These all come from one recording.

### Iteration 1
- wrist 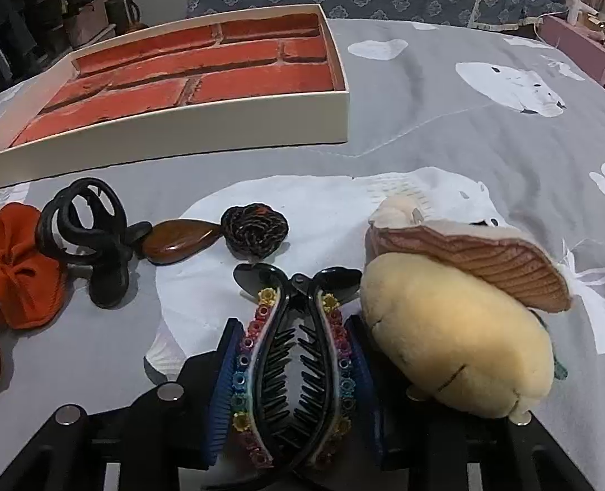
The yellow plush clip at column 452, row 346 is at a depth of 2.5 inches.
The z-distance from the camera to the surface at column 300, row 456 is 3.2 inches.

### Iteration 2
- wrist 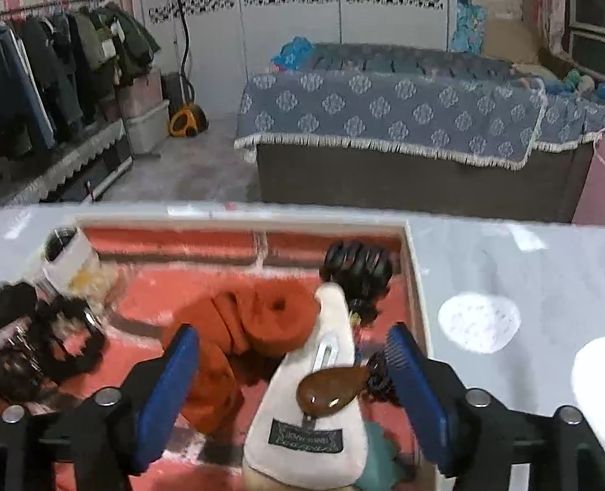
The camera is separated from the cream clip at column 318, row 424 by 5.4 inches.
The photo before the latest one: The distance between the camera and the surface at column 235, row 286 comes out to 5.6 inches.
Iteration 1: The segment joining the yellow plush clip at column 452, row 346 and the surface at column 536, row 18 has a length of 74.8 inches.
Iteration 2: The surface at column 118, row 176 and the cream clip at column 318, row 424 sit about 102.0 inches from each other.
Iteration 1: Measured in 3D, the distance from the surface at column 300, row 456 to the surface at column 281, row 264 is 3.2 inches.
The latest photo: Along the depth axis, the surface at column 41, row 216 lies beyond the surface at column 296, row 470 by 10.2 inches.
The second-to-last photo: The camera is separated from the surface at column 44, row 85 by 11.4 inches.
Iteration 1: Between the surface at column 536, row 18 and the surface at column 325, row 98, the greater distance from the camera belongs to the surface at column 536, row 18.
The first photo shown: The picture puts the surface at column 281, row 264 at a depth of 5.8 inches.
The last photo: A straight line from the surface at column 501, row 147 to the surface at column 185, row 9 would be 119.5 inches long.
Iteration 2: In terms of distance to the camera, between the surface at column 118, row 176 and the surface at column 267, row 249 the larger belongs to the surface at column 118, row 176.
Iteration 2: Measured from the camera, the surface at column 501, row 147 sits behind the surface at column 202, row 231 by 37.8 inches.
